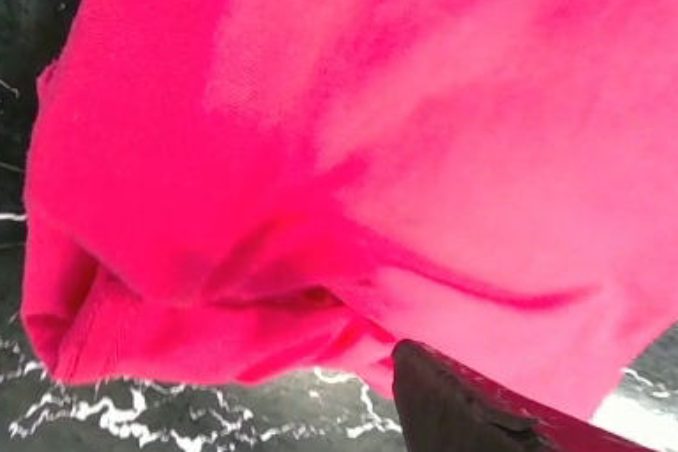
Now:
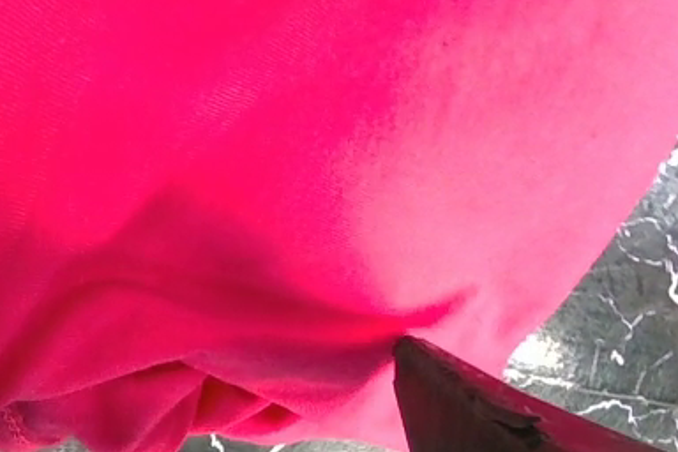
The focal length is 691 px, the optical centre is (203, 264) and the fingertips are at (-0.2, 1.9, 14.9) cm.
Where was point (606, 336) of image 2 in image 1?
out of view
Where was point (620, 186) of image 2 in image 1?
out of view
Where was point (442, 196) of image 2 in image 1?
[577, 188]
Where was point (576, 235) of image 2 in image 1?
out of view
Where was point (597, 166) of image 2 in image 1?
out of view
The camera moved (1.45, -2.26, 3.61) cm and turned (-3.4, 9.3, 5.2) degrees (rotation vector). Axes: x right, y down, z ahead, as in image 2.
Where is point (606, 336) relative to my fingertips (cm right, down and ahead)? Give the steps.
Match in image 1: out of view, so can't triangulate
Depth by eye: about 23.0 cm
Right of the camera: about 13.6 cm
Down from the camera: about 2.4 cm
Offset = (right, down, depth) - fingertips = (13.6, 2.4, 23.0) - (-0.2, 1.9, 14.9) = (13.8, 0.5, 8.1) cm
If I closed now, would that point be between the fingertips? no
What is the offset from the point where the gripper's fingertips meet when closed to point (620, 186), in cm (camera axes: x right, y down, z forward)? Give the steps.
Match in image 1: out of view, so can't triangulate
Depth by eye: about 15.5 cm
Right of the camera: about 9.5 cm
Down from the camera: about -1.8 cm
Offset = (right, down, depth) - fingertips = (9.5, -1.8, 15.5) - (-0.2, 1.9, 14.9) = (9.7, -3.7, 0.6) cm
If I closed now, would that point be between the fingertips? no
